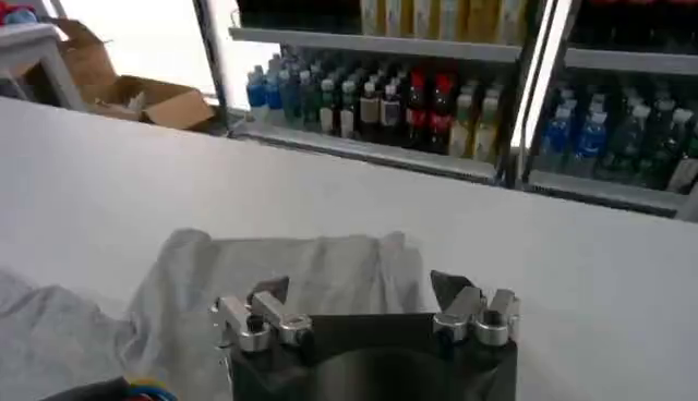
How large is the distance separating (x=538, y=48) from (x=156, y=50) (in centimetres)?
225.2

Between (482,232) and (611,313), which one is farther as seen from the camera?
(482,232)

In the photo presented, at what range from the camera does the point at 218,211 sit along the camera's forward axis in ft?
0.980

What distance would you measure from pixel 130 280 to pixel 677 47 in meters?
1.060

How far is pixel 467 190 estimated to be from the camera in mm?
310

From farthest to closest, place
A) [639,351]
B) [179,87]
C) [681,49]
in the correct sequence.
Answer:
[179,87] > [681,49] > [639,351]

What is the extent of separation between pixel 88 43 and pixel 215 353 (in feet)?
8.940

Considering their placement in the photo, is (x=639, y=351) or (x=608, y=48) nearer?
(x=639, y=351)

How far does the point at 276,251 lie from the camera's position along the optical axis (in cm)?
26.0

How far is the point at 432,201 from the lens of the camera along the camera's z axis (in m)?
0.300

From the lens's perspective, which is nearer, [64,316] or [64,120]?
[64,316]

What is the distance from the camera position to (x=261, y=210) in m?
0.298

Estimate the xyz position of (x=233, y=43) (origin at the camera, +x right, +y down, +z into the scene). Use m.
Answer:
(-0.642, -0.886, 1.934)

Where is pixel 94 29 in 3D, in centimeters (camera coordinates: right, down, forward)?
(-167.5, -114.9, 231.2)

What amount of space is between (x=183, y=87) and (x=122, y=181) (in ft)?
6.871

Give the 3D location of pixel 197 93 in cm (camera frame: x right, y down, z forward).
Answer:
(-88.0, -64.8, 203.7)

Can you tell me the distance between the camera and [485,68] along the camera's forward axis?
1.111 metres

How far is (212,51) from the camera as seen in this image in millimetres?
1150

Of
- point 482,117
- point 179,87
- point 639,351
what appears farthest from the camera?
point 179,87

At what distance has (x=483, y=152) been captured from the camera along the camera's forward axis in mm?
1056

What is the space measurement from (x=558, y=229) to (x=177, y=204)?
1.011ft

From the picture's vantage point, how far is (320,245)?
263 millimetres

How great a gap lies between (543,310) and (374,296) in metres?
0.101
